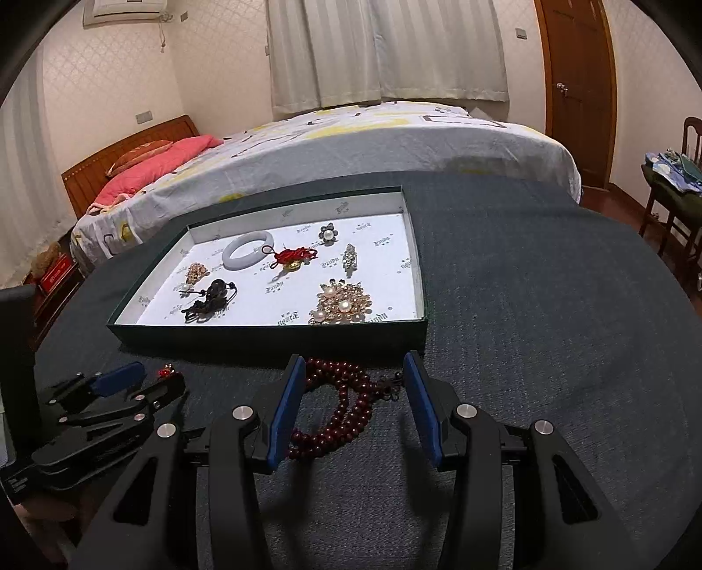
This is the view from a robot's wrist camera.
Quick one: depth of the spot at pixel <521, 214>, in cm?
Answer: 28.4 centimeters.
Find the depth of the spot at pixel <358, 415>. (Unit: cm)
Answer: 14.2 centimeters.
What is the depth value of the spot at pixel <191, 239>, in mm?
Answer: 363 millimeters.
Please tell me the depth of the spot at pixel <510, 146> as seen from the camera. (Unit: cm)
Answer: 43.0 centimeters.
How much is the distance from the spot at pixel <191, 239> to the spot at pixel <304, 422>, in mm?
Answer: 353 millimeters.
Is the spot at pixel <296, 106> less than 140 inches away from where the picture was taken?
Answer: Yes.
